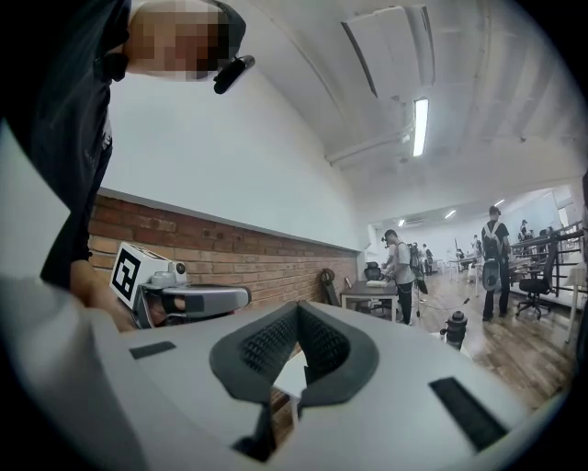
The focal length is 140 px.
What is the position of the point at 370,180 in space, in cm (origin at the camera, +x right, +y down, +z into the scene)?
(194.8, -137.9, 324.9)

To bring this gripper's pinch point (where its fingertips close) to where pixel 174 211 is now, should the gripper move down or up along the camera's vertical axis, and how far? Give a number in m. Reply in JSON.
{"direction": "up", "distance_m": 0.149}

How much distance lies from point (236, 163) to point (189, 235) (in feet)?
1.49

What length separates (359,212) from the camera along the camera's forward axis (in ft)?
11.01

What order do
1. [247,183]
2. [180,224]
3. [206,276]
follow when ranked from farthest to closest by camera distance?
1. [247,183]
2. [206,276]
3. [180,224]

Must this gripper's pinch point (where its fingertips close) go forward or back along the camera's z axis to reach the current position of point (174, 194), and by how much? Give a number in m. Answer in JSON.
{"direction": "forward", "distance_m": 0.318}

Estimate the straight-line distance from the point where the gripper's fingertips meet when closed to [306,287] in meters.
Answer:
1.28

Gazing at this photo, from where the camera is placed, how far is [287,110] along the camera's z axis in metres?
1.29

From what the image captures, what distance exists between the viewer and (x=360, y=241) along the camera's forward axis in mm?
3184

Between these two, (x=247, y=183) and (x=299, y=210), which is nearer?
(x=247, y=183)

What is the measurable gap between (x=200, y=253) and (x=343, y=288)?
6.948 ft

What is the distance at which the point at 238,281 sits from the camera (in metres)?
0.76

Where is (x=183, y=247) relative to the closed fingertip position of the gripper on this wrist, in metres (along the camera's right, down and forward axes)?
(-0.516, 0.013, 0.437)

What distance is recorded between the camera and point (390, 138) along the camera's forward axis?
1518 mm

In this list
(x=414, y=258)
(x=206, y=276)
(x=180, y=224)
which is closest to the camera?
(x=180, y=224)

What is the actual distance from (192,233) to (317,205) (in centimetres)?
117.3

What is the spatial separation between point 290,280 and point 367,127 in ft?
8.56

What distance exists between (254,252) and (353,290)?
1.84 m

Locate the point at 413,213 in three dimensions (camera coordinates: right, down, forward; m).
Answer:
(2.736, -0.461, 2.651)

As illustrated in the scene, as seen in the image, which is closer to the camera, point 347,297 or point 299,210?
point 299,210

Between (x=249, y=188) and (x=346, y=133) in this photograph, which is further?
(x=346, y=133)

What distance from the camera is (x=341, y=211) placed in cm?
217.3

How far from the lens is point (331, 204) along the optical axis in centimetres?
182.0

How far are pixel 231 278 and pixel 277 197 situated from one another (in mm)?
599

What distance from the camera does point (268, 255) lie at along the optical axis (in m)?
0.98

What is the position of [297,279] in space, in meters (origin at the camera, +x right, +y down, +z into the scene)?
(0.012, 0.404, 1.204)

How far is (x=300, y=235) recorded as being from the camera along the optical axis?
1099 mm
